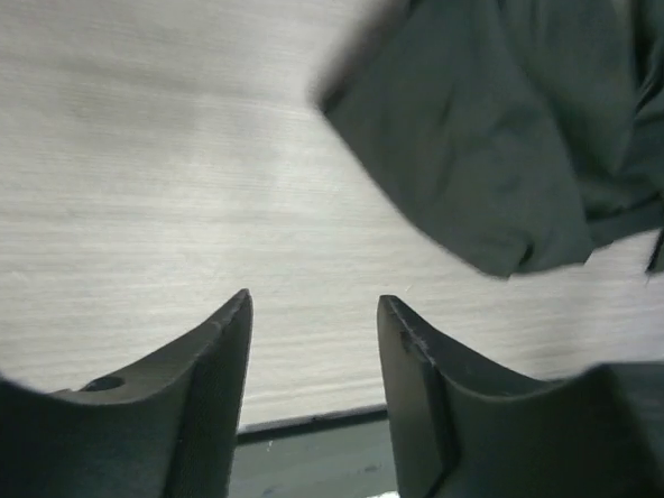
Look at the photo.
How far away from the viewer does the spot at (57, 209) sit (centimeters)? About 19.9 centimeters.
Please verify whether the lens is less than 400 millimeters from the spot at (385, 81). Yes.
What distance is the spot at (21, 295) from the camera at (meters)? About 0.211 meters.
